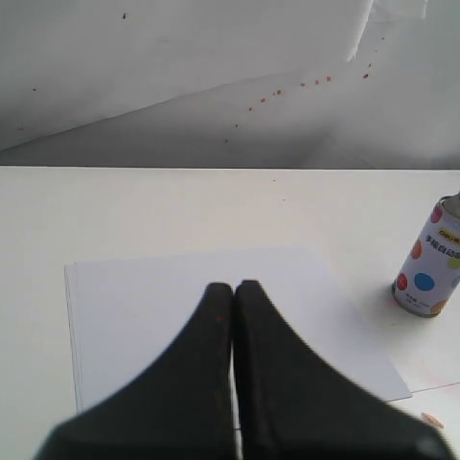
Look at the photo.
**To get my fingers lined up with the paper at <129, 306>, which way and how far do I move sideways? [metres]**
It comes to 0.101 metres to the left.

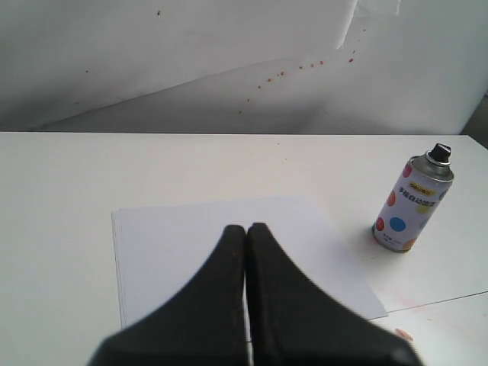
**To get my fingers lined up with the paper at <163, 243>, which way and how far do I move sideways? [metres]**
It comes to 0.102 metres to the left.

